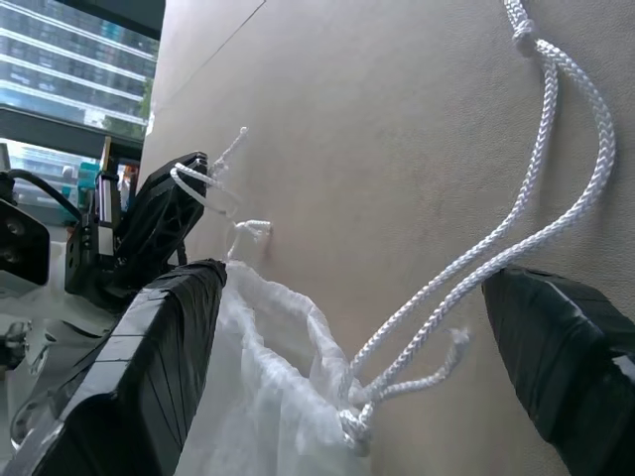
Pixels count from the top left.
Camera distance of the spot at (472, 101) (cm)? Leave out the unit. 13.1
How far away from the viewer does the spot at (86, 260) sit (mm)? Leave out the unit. 196
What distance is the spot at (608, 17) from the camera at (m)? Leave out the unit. 0.097
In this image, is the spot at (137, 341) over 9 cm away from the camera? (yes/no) No.
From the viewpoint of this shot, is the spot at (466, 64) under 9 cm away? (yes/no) No.
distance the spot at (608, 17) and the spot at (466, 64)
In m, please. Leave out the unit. 0.043
